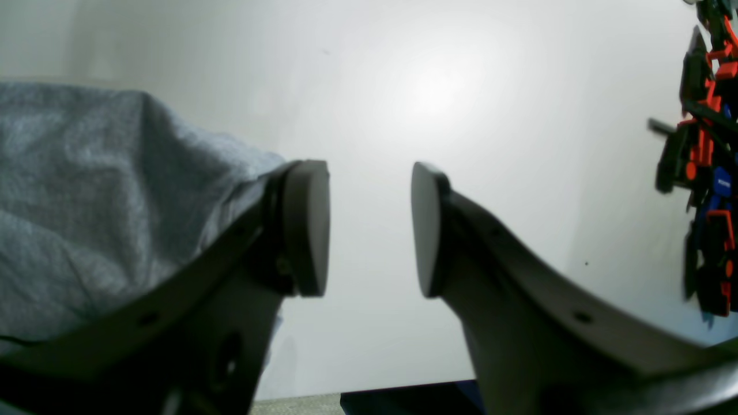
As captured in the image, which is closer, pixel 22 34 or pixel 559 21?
pixel 22 34

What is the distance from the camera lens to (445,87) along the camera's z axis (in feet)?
0.98

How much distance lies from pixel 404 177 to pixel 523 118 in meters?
0.16

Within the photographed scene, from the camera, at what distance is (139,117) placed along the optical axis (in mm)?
185

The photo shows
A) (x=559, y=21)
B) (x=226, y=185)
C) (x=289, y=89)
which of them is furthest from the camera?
(x=559, y=21)

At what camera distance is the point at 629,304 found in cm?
40.2

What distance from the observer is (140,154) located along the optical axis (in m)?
0.19

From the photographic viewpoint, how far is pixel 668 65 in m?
0.44

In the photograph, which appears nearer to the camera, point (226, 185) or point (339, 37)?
point (226, 185)

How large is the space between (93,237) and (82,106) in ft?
0.24

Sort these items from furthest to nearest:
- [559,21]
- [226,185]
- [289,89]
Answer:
[559,21], [289,89], [226,185]

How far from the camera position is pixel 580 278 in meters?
0.37

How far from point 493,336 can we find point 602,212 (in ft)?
1.32

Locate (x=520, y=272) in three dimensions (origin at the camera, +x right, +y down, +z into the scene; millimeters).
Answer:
(31, 13, 65)

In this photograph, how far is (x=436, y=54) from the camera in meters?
0.29

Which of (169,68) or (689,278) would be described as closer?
(169,68)

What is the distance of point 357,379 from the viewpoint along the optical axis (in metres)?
0.27

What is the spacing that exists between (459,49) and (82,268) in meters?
0.33

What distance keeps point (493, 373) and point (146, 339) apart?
0.233ft

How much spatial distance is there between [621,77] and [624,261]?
0.769 ft

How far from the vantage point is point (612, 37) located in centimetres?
39.2

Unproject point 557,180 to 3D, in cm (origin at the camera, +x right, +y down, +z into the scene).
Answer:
(21.1, -3.1, 35.6)

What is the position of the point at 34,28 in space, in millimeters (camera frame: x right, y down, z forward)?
(-202, -108, 185)
